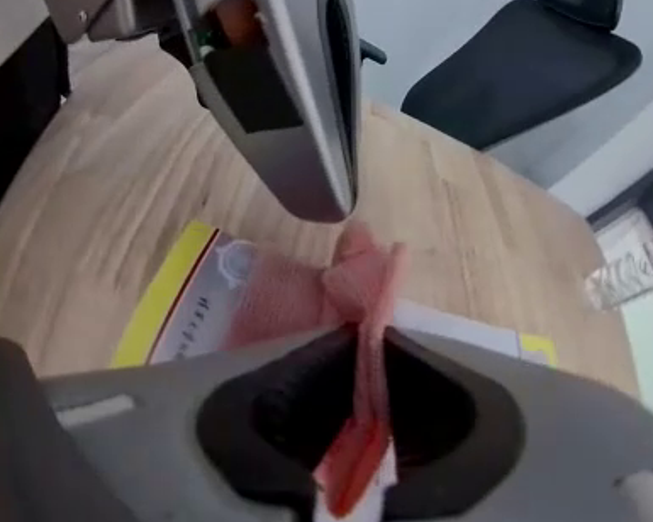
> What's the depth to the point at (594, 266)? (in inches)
About 11.5 inches.
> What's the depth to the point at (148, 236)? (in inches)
About 4.9 inches.
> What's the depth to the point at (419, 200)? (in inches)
About 8.0 inches.
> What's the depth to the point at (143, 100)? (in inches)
About 6.0 inches.
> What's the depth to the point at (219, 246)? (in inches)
About 4.7 inches.
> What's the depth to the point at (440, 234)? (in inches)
About 7.6 inches.
